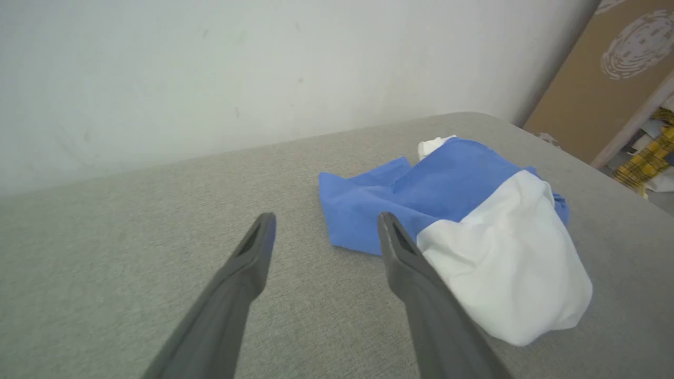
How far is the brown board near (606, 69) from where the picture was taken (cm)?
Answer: About 72.9 cm
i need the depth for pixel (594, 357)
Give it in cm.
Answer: About 19.7 cm
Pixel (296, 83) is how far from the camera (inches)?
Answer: About 19.4 in
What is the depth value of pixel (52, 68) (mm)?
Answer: About 330 mm
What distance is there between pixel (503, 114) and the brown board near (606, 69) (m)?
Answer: About 0.304 m
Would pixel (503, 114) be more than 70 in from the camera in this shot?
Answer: No
